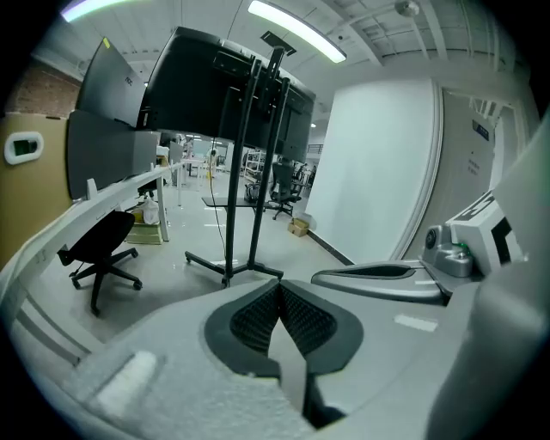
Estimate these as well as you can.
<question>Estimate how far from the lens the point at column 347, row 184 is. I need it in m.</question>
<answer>1.44</answer>
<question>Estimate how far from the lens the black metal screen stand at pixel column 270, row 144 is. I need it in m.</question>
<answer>0.70</answer>
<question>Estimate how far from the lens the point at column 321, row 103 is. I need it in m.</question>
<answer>2.50</answer>
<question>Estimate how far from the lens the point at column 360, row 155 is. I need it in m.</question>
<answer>1.27</answer>
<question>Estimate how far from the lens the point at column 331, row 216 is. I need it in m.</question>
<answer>1.65</answer>
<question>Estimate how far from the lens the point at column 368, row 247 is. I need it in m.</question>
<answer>1.23</answer>
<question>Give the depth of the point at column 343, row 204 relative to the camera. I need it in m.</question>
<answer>1.50</answer>
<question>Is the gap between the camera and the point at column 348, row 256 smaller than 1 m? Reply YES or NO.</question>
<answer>NO.</answer>
